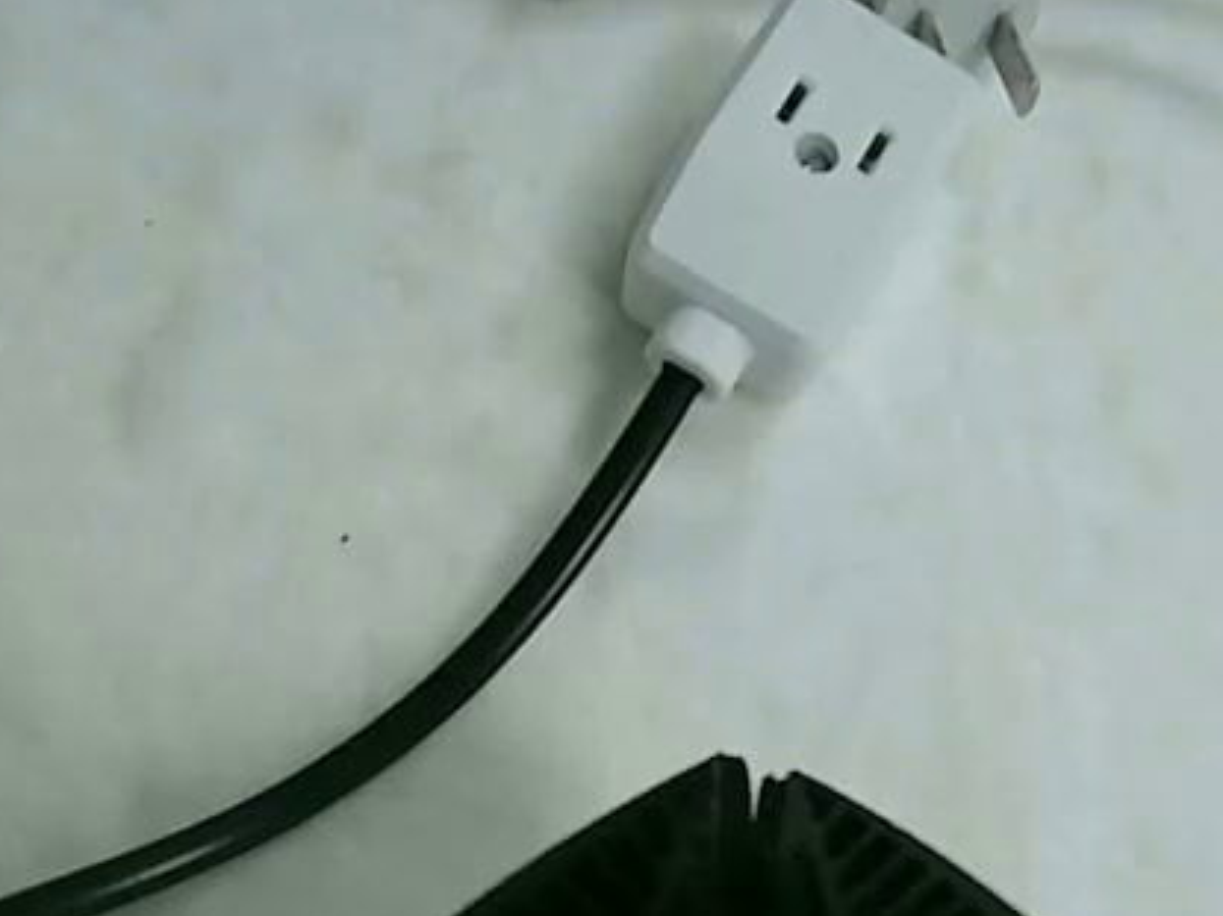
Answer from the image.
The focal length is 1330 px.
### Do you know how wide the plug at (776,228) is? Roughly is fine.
0.03 m

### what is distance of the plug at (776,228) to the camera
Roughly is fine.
0.16 m

